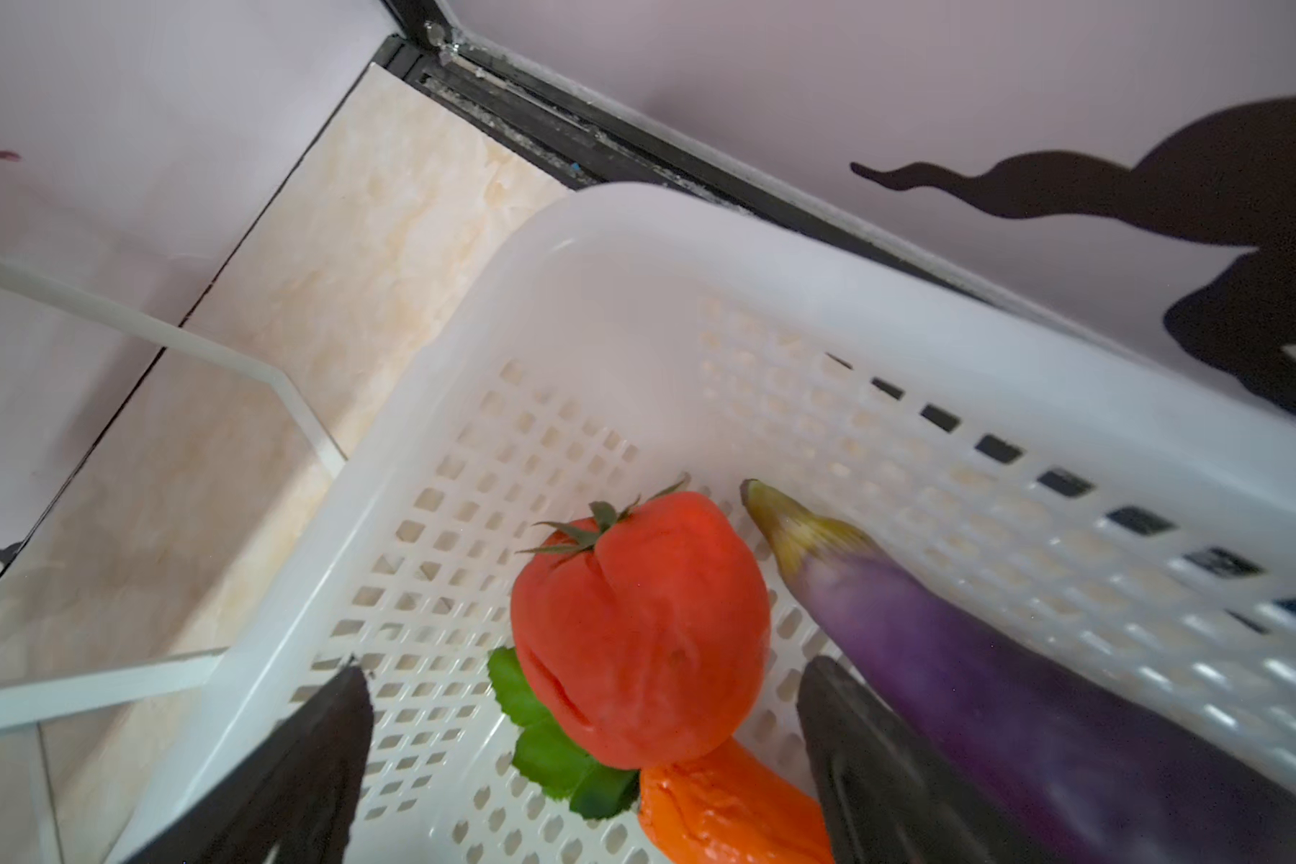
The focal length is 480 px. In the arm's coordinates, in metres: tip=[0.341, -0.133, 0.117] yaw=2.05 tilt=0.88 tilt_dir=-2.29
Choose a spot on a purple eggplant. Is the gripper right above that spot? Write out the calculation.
Purple eggplant: at (962, 674)
Spot straight below the gripper: (611, 673)
Offset right in the picture ≈ 0.076 m
Offset up in the picture ≈ -0.003 m
Picture right, in the arm's axes = (cos(yaw), sin(yaw)) = (cos(2.05), sin(2.05)) = (-0.461, 0.887)
Picture up, in the arm's axes = (-sin(yaw), cos(yaw)) = (-0.887, -0.461)
Move = offset right × picture right + offset up × picture up = 0.076 × (-0.461, 0.887) + (-0.003) × (-0.887, -0.461) = (-0.032, 0.069) m
New position = tip + move = (0.341, -0.133) + (-0.032, 0.069) = (0.309, -0.064) m
Distance to move = √((-0.032)² + 0.069²) = 0.076 m
Lined up (within 0.02 m)? 0.076 ≥ 0.02, so no
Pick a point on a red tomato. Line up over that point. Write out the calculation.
Red tomato: at (639, 628)
Spot straight below the gripper: (611, 673)
Offset right in the picture ≈ 0.007 m
Offset up in the picture ≈ 0.009 m
Picture right, in the arm's axes = (cos(yaw), sin(yaw)) = (cos(2.05), sin(2.05)) = (-0.461, 0.887)
Picture up, in the arm's axes = (-sin(yaw), cos(yaw)) = (-0.887, -0.461)
Move = offset right × picture right + offset up × picture up = 0.007 × (-0.461, 0.887) + 0.009 × (-0.887, -0.461) = (-0.011, 0.002) m
New position = tip + move = (0.341, -0.133) + (-0.011, 0.002) = (0.330, -0.131) m
Distance to move = √((-0.011)² + 0.002²) = 0.011 m
Lined up already (within 0.02 m)? 0.011 < 0.02, so yes
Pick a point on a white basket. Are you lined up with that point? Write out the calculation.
White basket: at (587, 285)
Spot straight below the gripper: (611, 673)
Offset right in the picture ≈ 0.001 m
Offset up in the picture ≈ 0.087 m
Picture right, in the arm's axes = (cos(yaw), sin(yaw)) = (cos(2.05), sin(2.05)) = (-0.461, 0.887)
Picture up, in the arm's axes = (-sin(yaw), cos(yaw)) = (-0.887, -0.461)
Move = offset right × picture right + offset up × picture up = 0.001 × (-0.461, 0.887) + 0.087 × (-0.887, -0.461) = (-0.078, -0.039) m
New position = tip + move = (0.341, -0.133) + (-0.078, -0.039) = (0.263, -0.172) m
Distance to move = √((-0.078)² + (-0.039)²) = 0.087 m
Lined up (within 0.02 m)? 0.087 ≥ 0.02, so no
